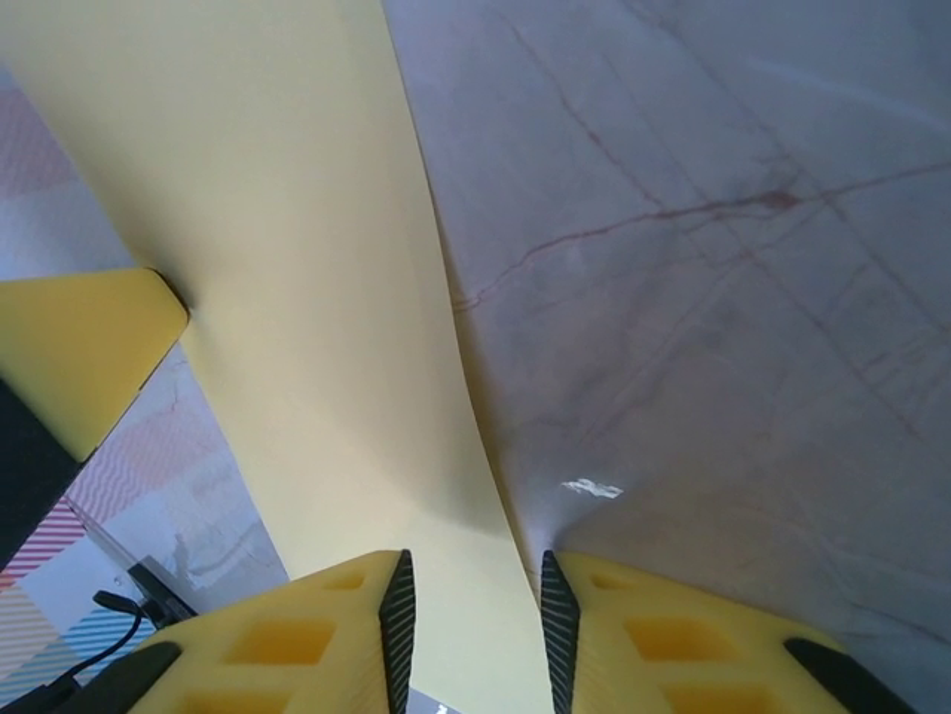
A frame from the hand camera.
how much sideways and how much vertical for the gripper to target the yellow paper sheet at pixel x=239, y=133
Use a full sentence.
36 millimeters to the left and 64 millimeters up should do it.
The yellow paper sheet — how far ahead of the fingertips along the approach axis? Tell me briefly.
It's 26 millimeters.
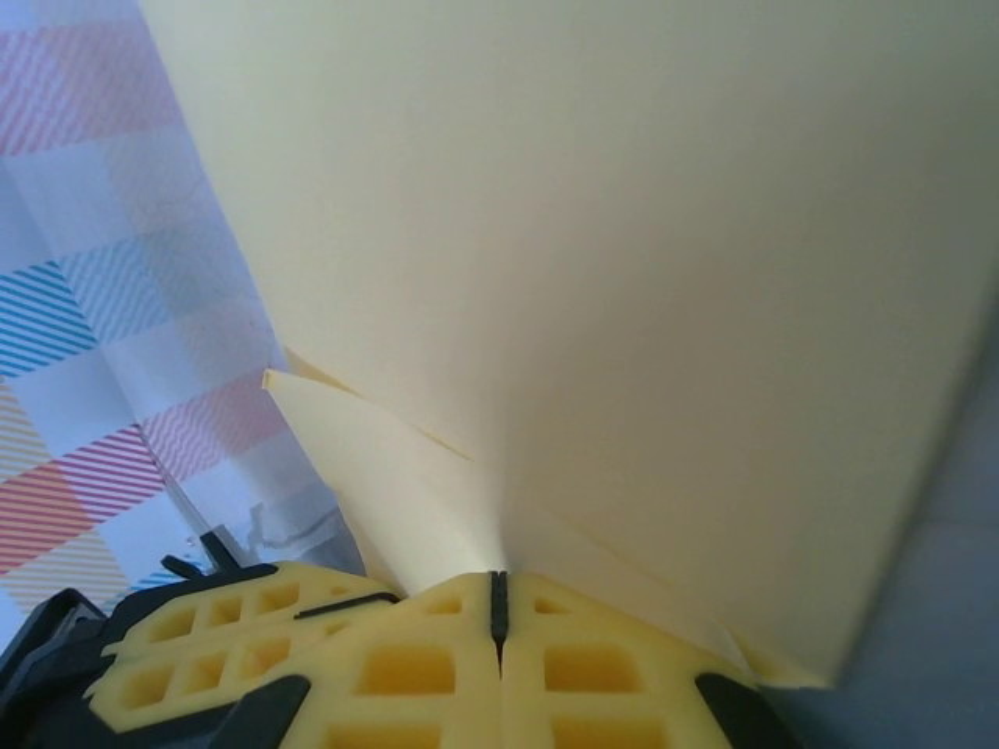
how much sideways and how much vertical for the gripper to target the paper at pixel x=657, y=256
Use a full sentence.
12 millimeters to the right and 60 millimeters up should do it.
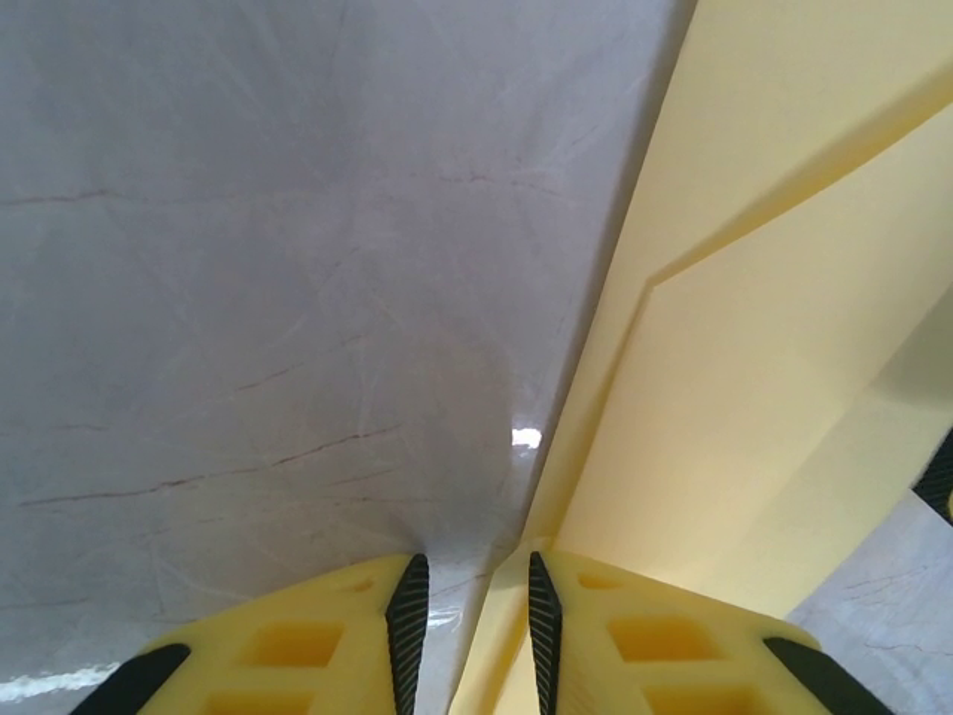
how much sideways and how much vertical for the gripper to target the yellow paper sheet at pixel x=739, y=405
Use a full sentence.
45 millimeters to the right and 22 millimeters up should do it.
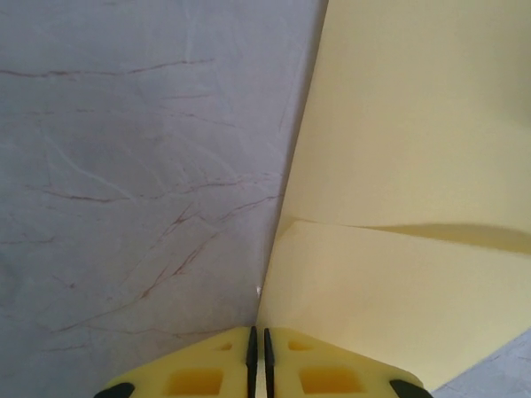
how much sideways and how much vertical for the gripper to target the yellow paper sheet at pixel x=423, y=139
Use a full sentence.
46 millimeters to the right and 48 millimeters up should do it.
